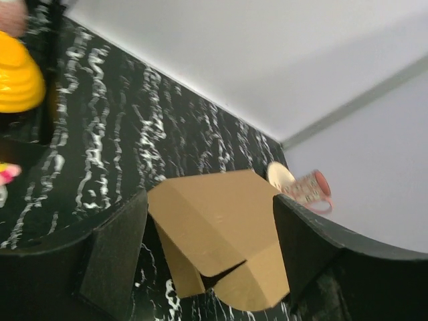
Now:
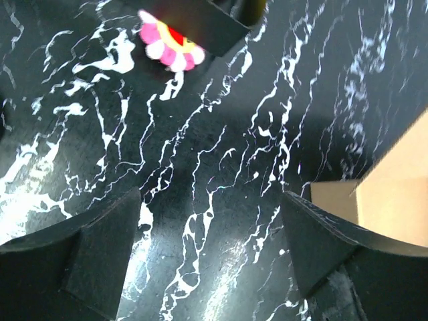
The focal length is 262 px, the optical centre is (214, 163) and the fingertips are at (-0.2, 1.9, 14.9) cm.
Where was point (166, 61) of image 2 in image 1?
out of view
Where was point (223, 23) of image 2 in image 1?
[24, 147]
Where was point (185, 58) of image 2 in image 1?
[2, 175]
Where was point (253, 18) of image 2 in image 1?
[47, 138]
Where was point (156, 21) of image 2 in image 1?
out of view
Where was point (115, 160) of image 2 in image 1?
out of view
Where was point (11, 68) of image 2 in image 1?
out of view
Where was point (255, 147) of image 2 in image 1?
[87, 218]
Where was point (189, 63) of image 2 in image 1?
[7, 178]
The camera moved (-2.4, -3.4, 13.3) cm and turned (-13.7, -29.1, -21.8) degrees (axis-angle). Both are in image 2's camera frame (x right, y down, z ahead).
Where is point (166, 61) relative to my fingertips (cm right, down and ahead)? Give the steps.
Same point in image 1: out of view, so can't triangulate
Depth ≈ 22.3 cm
Right of the camera = (x - centre x) · depth / focal length = (166 - 214) · 22.3 / 262 = -4.1 cm
Down from the camera = (y - centre y) · depth / focal length = (61 - 163) · 22.3 / 262 = -8.7 cm
From the fingertips = (right, down, depth) - fingertips = (-4.1, -8.7, 22.3) - (-0.2, 1.9, 14.9) = (-3.9, -10.6, 7.4) cm
Between the fingers? no
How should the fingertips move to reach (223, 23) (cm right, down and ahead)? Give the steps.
Same point in image 1: (24, 147)
Lens distortion: small
With the camera's turn undone = (24, 147) rotated by (13.7, 29.1, 21.8) degrees = (202, 52)
Parallax in y = 52 - 23 = 29 px
Pixels from centre = 52 - 163 = -111 px
Depth = (focal length · move down - pixels from centre · move ahead) / parallax = (262 · (-3.4) - (-111) · 13.3) / 29 = (-890.8 - (-1476.3)) / 29 = 585.5 / 29 = 20.2 cm
Right of the camera = (x - centre x) · depth / focal length = (223 - 214) · 20.2 / 262 = 0.7 cm
Down from the camera = (y - centre y) · depth / focal length = (23 - 163) · 20.2 / 262 = -10.8 cm
From the fingertips = (right, down, depth) - fingertips = (0.7, -10.8, 20.2) - (-0.2, 1.9, 14.9) = (0.9, -12.7, 5.3) cm
Between the fingers? no
